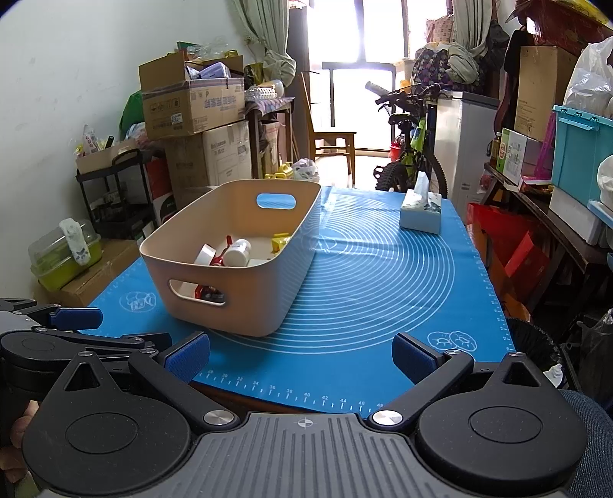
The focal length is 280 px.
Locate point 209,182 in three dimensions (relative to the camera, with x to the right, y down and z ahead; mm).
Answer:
(-425, -392, 1196)

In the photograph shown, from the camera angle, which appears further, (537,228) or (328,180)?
(328,180)

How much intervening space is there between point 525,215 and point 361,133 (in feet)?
8.42

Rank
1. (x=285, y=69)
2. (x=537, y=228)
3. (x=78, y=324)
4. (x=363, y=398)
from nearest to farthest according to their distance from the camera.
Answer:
(x=78, y=324)
(x=363, y=398)
(x=537, y=228)
(x=285, y=69)

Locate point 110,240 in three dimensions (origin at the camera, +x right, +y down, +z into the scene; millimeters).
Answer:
(-918, -138, 1123)

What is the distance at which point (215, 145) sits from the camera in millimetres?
1155

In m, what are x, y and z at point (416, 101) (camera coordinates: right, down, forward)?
(0.627, -0.945, 1.317)

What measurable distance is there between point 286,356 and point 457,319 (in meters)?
0.25

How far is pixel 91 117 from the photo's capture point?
1035mm

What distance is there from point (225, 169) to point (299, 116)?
47.19 inches

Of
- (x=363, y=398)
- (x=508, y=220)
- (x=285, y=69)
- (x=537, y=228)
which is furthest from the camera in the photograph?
(x=285, y=69)

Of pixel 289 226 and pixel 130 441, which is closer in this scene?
pixel 130 441

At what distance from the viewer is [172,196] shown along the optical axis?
1.32m

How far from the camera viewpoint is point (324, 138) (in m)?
2.12

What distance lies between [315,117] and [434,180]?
6.758 feet

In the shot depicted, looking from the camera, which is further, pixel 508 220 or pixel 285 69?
pixel 285 69

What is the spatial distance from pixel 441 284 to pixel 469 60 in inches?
80.29

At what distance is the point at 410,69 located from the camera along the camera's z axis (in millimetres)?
2080

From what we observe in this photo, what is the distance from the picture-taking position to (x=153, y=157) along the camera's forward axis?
1.19 meters

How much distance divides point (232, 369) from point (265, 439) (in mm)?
290

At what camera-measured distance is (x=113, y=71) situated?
1046 mm

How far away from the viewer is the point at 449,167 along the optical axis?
1597 mm

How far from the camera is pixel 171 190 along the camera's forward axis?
1.31m
